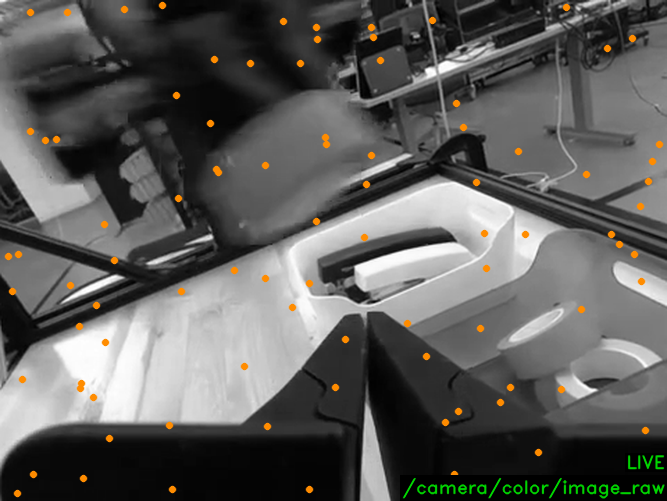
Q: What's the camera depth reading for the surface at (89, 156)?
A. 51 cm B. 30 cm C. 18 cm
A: C
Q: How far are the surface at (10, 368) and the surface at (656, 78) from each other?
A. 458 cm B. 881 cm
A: A
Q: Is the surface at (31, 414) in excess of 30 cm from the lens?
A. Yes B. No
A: A
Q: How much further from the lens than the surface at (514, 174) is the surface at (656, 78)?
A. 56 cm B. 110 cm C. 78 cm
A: C
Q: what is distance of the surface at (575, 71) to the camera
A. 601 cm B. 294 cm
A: B
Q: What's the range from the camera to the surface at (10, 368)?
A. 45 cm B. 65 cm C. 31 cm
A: B
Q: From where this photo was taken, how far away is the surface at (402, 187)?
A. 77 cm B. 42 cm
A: A
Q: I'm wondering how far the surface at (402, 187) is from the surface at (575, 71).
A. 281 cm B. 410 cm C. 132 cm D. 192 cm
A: A
